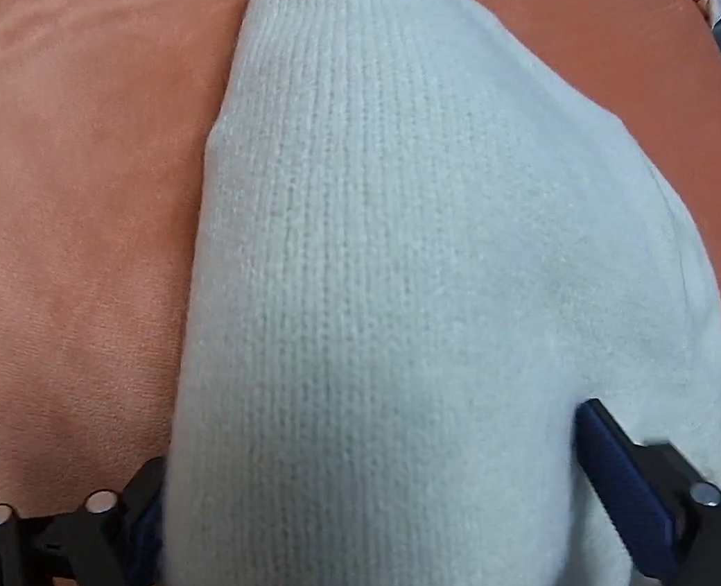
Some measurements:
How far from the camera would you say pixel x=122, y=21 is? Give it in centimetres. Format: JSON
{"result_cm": 11.8}
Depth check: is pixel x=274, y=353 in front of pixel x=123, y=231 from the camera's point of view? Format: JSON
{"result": true}
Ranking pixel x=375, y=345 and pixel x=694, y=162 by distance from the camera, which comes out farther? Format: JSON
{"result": "pixel x=694, y=162"}
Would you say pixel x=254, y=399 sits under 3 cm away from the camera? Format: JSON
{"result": false}
